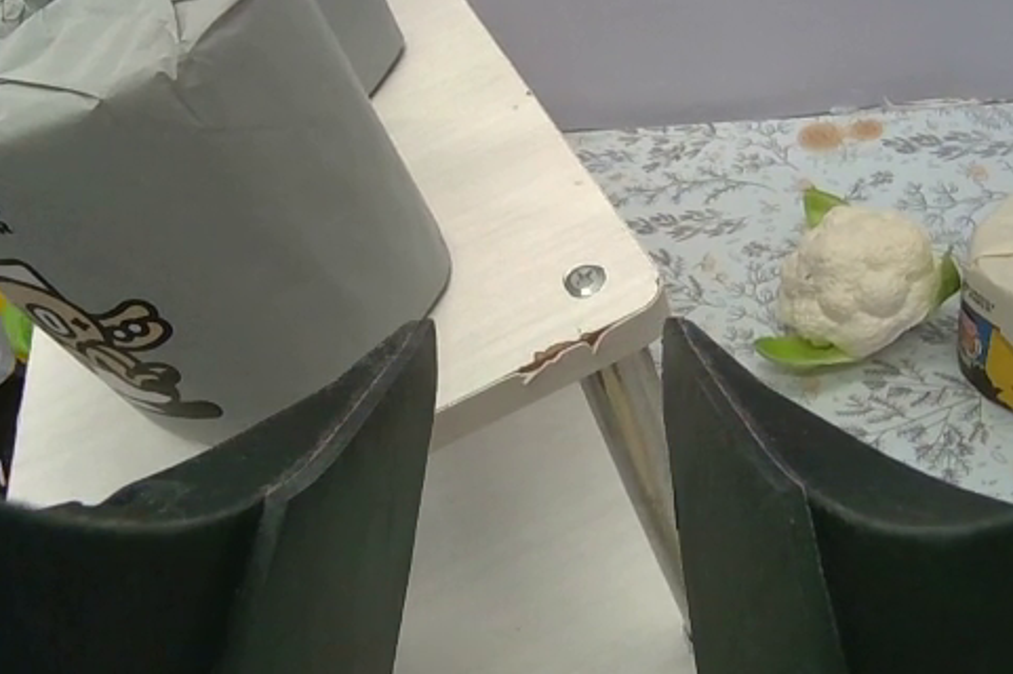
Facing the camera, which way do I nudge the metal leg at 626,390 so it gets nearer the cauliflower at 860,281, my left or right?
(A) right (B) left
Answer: (B)
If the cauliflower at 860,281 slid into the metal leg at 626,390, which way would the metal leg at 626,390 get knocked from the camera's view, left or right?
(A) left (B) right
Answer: (A)
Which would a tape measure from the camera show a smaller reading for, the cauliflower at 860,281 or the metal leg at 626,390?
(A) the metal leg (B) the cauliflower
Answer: (A)
